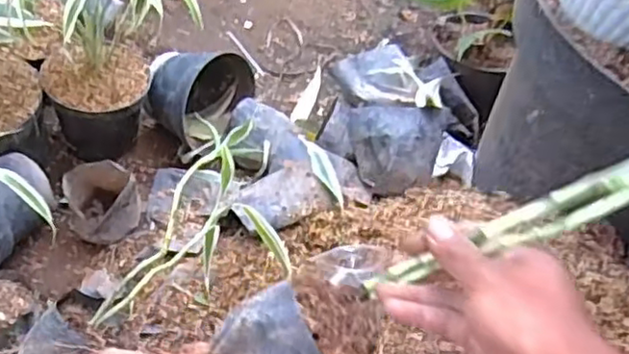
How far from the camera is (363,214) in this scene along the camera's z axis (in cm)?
72.8

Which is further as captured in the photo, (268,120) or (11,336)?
(268,120)

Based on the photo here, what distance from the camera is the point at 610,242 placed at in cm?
64.6

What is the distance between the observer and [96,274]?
695mm

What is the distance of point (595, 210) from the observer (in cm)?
40.8

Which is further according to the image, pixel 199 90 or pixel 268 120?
pixel 199 90

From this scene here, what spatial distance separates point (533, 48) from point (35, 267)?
0.564m

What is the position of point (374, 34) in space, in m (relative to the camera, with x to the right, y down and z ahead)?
(0.086, -0.223, 1.090)

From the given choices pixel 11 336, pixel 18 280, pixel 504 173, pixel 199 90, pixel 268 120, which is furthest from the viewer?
pixel 199 90

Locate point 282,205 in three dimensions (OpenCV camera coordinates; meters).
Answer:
(-0.037, 0.030, 0.689)

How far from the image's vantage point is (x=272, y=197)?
699 mm

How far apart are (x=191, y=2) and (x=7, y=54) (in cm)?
28.7

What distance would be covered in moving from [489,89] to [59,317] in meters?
0.594

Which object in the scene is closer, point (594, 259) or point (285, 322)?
point (285, 322)

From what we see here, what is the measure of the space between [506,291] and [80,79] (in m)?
0.568

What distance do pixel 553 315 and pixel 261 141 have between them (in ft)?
1.654

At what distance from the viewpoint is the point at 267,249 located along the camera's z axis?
0.673m

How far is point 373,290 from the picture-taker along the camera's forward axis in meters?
0.451

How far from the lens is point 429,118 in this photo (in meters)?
0.753

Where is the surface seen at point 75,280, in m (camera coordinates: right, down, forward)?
(-0.270, 0.117, 0.706)

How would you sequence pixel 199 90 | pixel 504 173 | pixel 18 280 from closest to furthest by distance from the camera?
pixel 18 280 < pixel 504 173 < pixel 199 90

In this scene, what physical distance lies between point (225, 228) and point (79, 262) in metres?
0.174

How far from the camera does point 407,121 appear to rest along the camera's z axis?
74.9 cm
